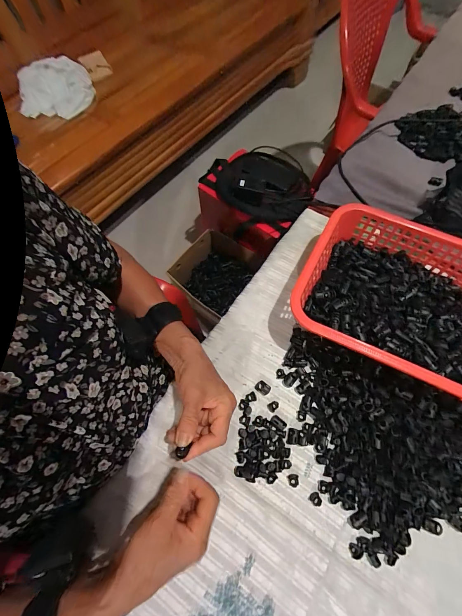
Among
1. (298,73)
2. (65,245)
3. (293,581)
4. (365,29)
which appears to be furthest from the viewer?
(298,73)

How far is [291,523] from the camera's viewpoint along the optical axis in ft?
1.103

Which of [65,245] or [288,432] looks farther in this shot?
[288,432]

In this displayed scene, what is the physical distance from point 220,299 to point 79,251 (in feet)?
2.022

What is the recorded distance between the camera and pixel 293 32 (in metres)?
1.037

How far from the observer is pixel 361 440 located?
34.9cm

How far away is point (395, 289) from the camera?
40.0cm

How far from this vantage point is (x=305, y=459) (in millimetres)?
364

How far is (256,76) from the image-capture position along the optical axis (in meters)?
1.060

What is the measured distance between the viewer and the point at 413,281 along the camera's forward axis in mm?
411

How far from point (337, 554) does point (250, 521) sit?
0.345ft

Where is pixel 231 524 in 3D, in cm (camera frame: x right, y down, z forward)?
(0.1, 25.9, 33.6)

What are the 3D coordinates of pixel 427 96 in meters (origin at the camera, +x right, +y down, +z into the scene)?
(0.417, -0.448, 0.595)

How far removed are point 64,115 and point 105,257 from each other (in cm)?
88.4

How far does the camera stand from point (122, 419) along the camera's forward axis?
0.333 m

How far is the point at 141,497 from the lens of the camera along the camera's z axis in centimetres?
35.1

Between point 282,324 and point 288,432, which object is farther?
point 282,324

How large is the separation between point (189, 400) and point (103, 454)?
0.119 metres

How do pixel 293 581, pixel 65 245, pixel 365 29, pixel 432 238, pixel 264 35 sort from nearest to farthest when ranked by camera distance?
pixel 65 245 → pixel 293 581 → pixel 432 238 → pixel 365 29 → pixel 264 35

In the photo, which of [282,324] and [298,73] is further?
[298,73]

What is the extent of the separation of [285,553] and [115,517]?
20.3 centimetres

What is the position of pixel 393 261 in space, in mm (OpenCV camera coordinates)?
(248, -71, 428)

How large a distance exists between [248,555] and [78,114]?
1162mm
